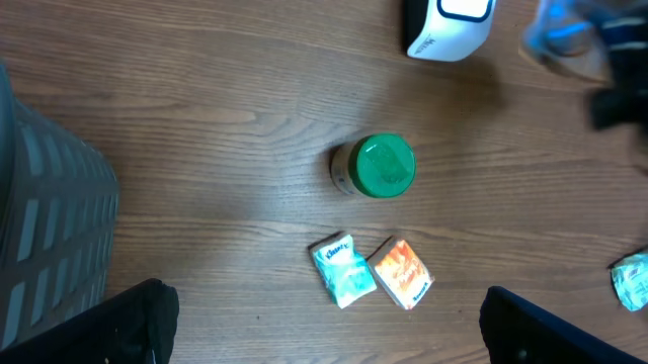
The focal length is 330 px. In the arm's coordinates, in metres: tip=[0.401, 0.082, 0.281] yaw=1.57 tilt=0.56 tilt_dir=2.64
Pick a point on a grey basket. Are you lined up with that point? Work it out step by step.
Grey basket: at (59, 187)
Going straight down, the gripper lands at: (250, 218)
Gap right in the image ~ -0.112 m
Gap up in the image ~ 0.032 m
Image right, in the arm's axes = (cos(yaw), sin(yaw)) = (cos(1.57), sin(1.57)) = (0.001, 1.000)
Image up, in the arm's axes = (-sin(yaw), cos(yaw)) = (-1.000, 0.001)
Move = gap right * image right + gap up * image up = -0.112 * (0.001, 1.000) + 0.032 * (-1.000, 0.001) = (-0.032, -0.112) m
New position = tip + move = (0.401, 0.082) + (-0.032, -0.112) = (0.369, -0.030) m
Length of the move = sqrt((-0.032)**2 + (-0.112)**2) = 0.116 m
Lined up (within 0.02 m)? 0.116 >= 0.02, so no
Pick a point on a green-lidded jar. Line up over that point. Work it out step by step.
Green-lidded jar: at (375, 162)
Going straight down, the gripper lands at: (250, 218)
Gap right in the image ~ 0.112 m
Gap up in the image ~ 0.060 m
Image right, in the arm's axes = (cos(yaw), sin(yaw)) = (cos(1.57), sin(1.57)) = (0.001, 1.000)
Image up, in the arm's axes = (-sin(yaw), cos(yaw)) = (-1.000, 0.001)
Move = gap right * image right + gap up * image up = 0.112 * (0.001, 1.000) + 0.060 * (-1.000, 0.001) = (-0.060, 0.112) m
New position = tip + move = (0.401, 0.082) + (-0.060, 0.112) = (0.341, 0.194) m
Length of the move = sqrt((-0.060)**2 + 0.112**2) = 0.127 m
Lined up already (within 0.02 m)? 0.127 >= 0.02, so no
